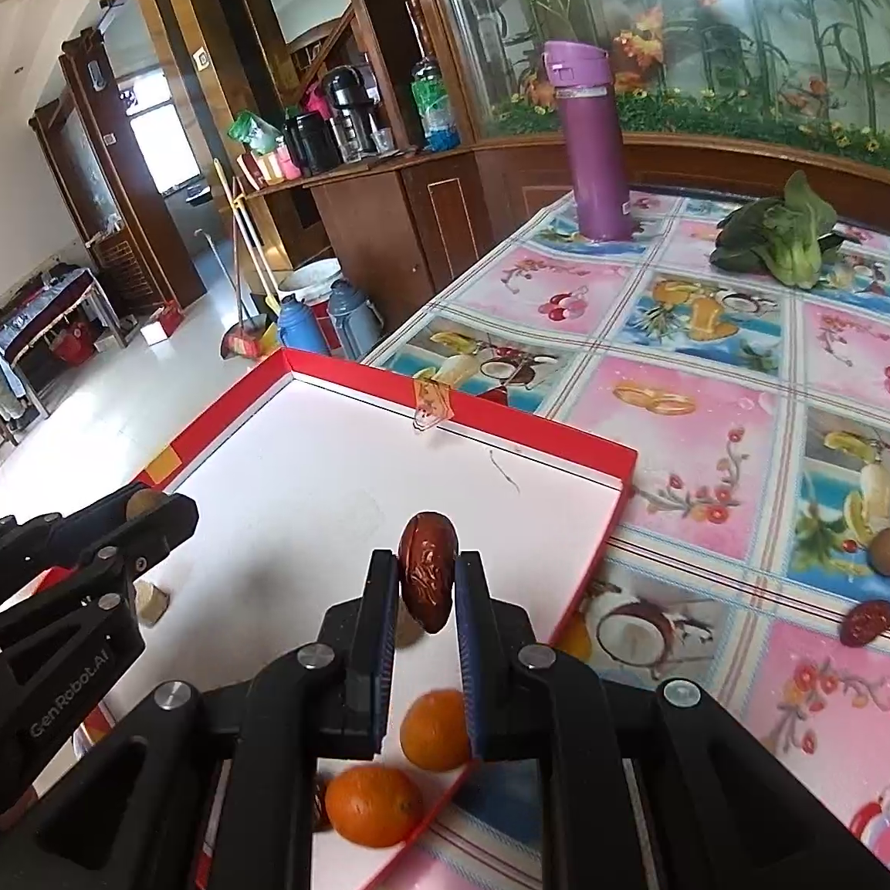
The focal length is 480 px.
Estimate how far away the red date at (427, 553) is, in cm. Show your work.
True size: about 3.0 cm
Edge pixels: (420, 625), (432, 512)
Size in pixels = sqrt((432 - 420)^2 + (625 - 512)^2) = 114 px
Depth = focal length * true size / size in pixels = 480 * 3.0 / 114 = 12.6 cm
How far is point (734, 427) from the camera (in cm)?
23.3
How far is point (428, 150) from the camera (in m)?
1.301
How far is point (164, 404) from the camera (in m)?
2.107
